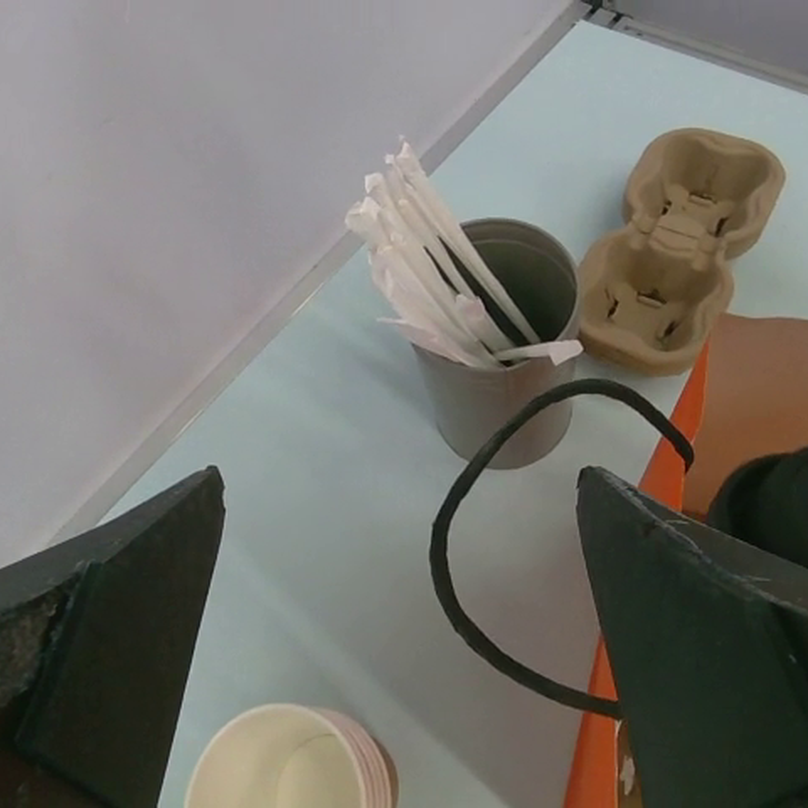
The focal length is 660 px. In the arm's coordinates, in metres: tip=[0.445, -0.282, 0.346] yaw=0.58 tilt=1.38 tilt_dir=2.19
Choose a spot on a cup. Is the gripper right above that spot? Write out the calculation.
Cup: at (285, 756)
Where the gripper would land: (498, 666)
Error right in the picture ≈ -0.121 m
Error up in the picture ≈ -0.052 m
Picture right, in the arm's axes = (cos(yaw), sin(yaw)) = (cos(0.58), sin(0.58)) = (0.836, 0.548)
Picture up, in the arm's axes = (-sin(yaw), cos(yaw)) = (-0.548, 0.836)
Move = error right × picture right + error up × picture up = -0.121 × (0.836, 0.548) + (-0.052) × (-0.548, 0.836) = (-0.073, -0.110) m
Target = tip + move = (0.445, -0.282) + (-0.073, -0.110) = (0.372, -0.392) m
Length of the move = √((-0.073)² + (-0.110)²) = 0.132 m
Lined up (within 0.02 m)? 0.132 ≥ 0.02, so no
